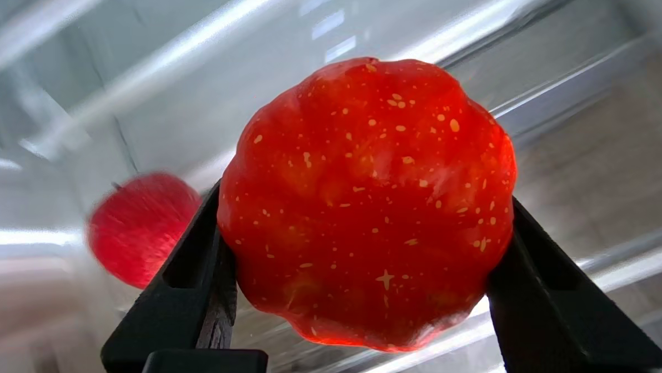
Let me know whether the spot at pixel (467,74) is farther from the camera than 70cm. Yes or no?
No
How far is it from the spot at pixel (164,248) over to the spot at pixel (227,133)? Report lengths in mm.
113mm
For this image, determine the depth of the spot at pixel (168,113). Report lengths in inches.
12in
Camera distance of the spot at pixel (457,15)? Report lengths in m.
0.28m
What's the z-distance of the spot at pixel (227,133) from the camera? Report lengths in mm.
302mm
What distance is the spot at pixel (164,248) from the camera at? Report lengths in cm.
23cm
